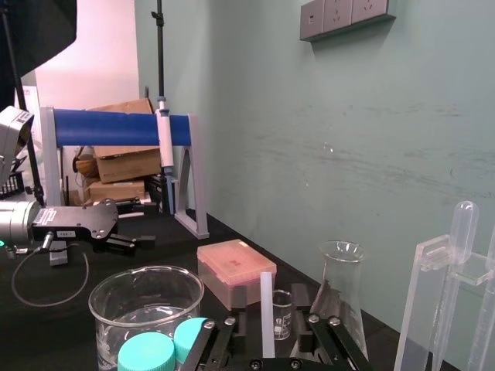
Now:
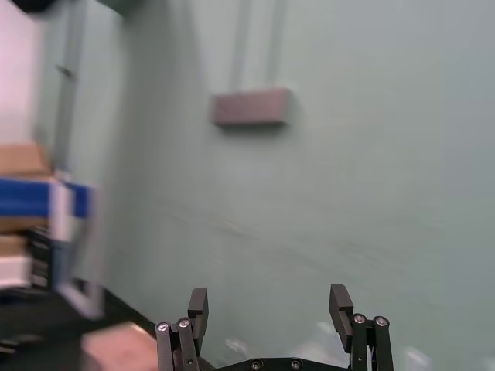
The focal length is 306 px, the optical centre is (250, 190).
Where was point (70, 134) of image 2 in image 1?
[168, 85]
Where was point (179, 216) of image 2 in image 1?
[274, 148]
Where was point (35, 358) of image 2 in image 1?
[159, 264]
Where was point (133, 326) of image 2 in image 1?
[241, 243]
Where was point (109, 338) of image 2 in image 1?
[217, 249]
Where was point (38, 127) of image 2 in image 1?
[142, 85]
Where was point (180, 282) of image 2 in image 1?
[279, 214]
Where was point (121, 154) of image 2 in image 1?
[214, 95]
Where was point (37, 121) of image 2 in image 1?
[141, 80]
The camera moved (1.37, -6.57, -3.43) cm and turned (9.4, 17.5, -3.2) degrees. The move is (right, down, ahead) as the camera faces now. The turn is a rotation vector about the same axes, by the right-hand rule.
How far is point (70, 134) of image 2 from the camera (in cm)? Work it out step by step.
In image 1: (168, 85)
Lens distortion: small
Corrected for the turn = (168, 85) rotated by (-9.4, -17.5, 3.2) degrees = (67, 121)
Parallax in y = 121 - 134 = -13 px
Pixels from centre = 121 - 190 = -69 px
Depth = (focal length * move down - pixels from centre * move ahead) / parallax = (306 * (-6.57) - (-69) * (-3.43)) / (-13) = (-2010.42 - 236.67) / (-13) = -2247.09 / (-13) = 172.9 cm
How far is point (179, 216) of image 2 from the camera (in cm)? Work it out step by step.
In image 1: (274, 148)
Lens distortion: small
Corrected for the turn = (274, 148) rotated by (-9.4, -17.5, 3.2) degrees = (180, 197)
Parallax in y = 197 - 216 = -19 px
Pixels from centre = 197 - 190 = 7 px
Depth = (focal length * move down - pixels from centre * move ahead) / parallax = (306 * (-6.57) - 7 * (-3.43)) / (-19) = (-2010.42 - (-24.01)) / (-19) = -1986.41 / (-19) = 104.5 cm
